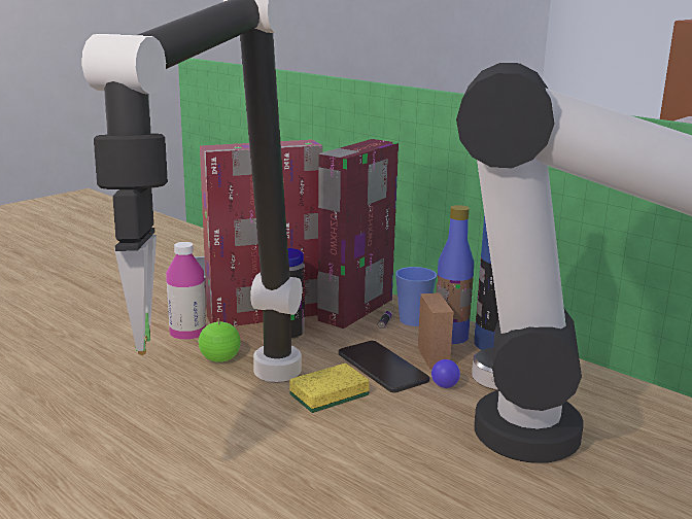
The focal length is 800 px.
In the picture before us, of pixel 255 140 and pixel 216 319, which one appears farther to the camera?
pixel 216 319

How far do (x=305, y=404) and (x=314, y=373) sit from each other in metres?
0.060

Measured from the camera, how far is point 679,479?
100.0 cm

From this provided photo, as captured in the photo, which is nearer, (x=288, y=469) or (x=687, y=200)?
(x=687, y=200)

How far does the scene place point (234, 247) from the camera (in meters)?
1.354

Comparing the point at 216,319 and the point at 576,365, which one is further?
the point at 216,319

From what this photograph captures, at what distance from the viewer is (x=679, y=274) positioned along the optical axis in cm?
151.4

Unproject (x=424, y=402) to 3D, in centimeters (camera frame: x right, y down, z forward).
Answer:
(11.5, 20.9, 116.7)

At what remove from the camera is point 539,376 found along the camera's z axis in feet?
3.264

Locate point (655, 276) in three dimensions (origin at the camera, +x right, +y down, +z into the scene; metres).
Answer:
(0.597, 0.033, 1.546)

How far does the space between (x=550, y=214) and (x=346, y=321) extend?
0.525 m

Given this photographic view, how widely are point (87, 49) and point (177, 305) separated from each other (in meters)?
0.622

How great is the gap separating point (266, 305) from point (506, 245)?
38.6cm

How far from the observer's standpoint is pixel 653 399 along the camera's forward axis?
1.190 meters

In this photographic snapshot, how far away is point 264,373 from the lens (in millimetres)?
1208

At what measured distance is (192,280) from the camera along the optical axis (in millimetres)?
1318

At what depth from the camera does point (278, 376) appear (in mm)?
1205

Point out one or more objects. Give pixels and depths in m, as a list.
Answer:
- sponge (329, 387): 1.149 m
- phone (383, 366): 1.254 m
- box (356, 230): 1.369 m
- ball (445, 373): 1.185 m
